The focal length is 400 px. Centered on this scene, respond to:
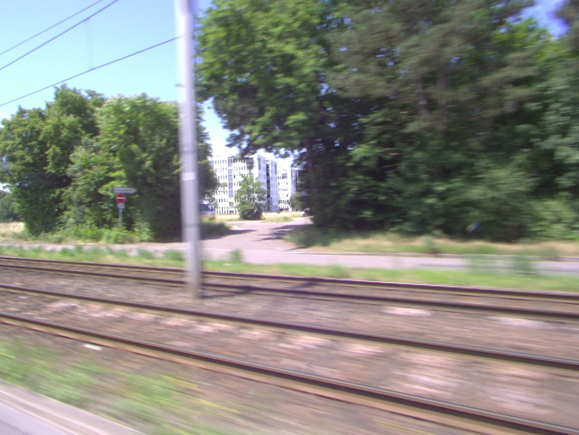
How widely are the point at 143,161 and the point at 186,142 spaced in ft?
58.4

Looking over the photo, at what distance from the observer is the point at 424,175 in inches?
646

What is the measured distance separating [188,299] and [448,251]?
10650mm

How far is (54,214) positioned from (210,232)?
1183cm

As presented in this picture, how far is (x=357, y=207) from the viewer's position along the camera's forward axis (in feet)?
66.3

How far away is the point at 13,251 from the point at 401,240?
17059 mm

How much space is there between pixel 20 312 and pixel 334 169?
15659 millimetres

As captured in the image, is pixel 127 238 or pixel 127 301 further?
pixel 127 238

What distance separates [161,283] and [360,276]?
4.65m

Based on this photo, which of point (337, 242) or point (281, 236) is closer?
point (337, 242)

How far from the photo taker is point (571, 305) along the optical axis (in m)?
6.89

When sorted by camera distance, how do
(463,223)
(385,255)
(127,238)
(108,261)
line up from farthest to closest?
(127,238), (463,223), (385,255), (108,261)

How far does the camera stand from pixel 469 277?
9.17 m

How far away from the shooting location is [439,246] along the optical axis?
596 inches

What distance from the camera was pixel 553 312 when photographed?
6459mm

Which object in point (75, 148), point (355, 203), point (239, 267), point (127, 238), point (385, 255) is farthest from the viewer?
point (75, 148)

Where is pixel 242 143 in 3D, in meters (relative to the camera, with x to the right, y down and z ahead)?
(-2.90, -4.34, 24.18)

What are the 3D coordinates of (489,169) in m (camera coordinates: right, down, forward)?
(7.02, -1.64, 14.90)

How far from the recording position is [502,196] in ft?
47.4

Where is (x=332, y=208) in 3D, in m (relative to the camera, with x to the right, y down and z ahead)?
(2.01, -0.42, 19.44)

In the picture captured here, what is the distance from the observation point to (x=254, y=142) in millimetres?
21391

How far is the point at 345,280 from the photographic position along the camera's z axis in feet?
30.9

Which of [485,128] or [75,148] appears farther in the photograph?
[75,148]
